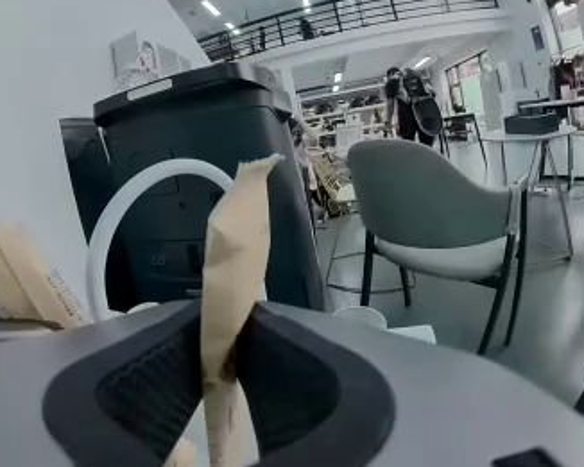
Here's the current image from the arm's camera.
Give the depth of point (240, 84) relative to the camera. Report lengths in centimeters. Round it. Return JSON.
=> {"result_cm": 57}
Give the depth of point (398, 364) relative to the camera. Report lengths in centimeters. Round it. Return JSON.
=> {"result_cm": 7}
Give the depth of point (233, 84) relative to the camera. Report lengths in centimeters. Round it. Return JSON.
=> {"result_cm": 56}
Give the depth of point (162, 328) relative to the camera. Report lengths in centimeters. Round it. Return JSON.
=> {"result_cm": 8}
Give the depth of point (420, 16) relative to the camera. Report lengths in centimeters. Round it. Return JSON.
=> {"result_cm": 413}
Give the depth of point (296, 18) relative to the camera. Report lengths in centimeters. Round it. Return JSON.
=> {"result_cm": 463}
